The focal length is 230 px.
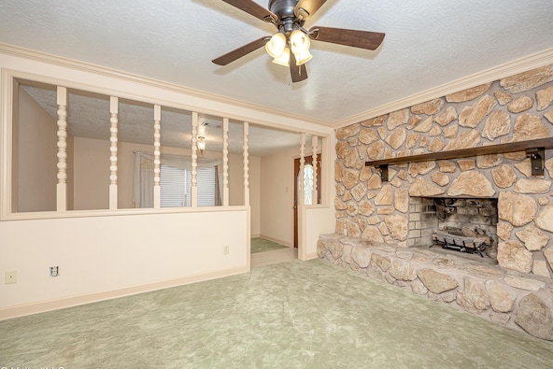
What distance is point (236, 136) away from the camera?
483 centimetres

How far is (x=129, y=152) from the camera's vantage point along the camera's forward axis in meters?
5.63

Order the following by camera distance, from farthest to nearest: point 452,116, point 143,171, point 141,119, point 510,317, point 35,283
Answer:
point 143,171 > point 141,119 > point 452,116 > point 35,283 > point 510,317

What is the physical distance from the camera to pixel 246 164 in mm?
3444

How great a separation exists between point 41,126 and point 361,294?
4.89 m

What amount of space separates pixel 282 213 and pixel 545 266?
4.58 meters

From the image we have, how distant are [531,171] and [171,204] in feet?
20.8

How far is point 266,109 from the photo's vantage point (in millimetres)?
3574

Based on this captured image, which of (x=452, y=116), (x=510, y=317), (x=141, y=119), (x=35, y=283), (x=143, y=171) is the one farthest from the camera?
(x=143, y=171)

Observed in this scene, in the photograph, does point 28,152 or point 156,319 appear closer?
point 156,319

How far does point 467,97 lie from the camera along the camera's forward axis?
2.59m

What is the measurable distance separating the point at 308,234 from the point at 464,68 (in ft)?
9.65

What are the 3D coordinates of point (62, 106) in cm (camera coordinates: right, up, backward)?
(-213, 78, -242)

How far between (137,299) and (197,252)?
30.8 inches

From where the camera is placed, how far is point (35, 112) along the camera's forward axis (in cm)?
331

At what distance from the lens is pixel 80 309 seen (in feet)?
7.56

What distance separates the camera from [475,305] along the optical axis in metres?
2.10

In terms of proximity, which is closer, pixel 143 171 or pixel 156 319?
pixel 156 319

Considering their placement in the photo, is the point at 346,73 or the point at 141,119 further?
the point at 141,119

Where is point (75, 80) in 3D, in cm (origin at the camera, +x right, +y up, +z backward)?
(-204, 105, -248)

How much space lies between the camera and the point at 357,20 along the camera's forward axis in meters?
1.77

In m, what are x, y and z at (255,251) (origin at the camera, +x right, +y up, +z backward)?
(-0.43, -1.40, -4.84)

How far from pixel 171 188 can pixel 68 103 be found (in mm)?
2882
